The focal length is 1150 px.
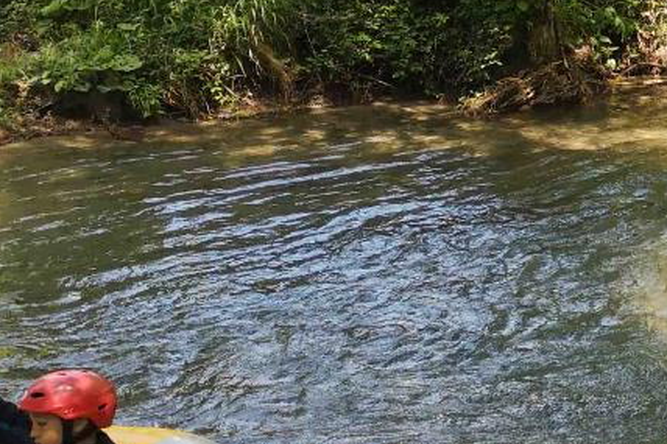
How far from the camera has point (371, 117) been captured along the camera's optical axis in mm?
11849

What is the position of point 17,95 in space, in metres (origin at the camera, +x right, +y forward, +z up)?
(-3.08, 11.74, 1.23)

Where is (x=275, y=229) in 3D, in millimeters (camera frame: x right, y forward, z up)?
(-435, 8763, -61)

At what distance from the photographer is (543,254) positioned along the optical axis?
25.9ft

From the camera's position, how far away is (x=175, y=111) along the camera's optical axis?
1196cm

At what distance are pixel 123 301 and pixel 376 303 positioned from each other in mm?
1639

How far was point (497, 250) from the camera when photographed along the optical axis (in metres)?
8.05

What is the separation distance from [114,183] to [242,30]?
105 inches

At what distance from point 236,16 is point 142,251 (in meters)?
4.20

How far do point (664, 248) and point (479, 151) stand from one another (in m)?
2.97

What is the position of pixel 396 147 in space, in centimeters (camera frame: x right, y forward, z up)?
(59, 1078, 70)

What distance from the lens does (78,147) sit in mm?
11158

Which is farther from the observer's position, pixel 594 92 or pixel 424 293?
pixel 594 92

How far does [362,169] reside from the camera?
10.1 metres

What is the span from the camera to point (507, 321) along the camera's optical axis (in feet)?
22.6

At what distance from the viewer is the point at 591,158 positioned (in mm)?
10084

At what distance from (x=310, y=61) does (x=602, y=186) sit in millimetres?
4161

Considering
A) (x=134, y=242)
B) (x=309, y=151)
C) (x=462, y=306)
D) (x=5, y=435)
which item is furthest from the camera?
(x=309, y=151)

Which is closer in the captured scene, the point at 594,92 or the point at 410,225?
the point at 410,225

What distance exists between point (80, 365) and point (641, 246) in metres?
3.85

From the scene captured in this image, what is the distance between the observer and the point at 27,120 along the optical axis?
11.6 m

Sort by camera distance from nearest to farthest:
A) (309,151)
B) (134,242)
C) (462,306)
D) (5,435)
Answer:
(5,435), (462,306), (134,242), (309,151)

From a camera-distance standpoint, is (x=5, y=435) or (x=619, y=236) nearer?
(x=5, y=435)
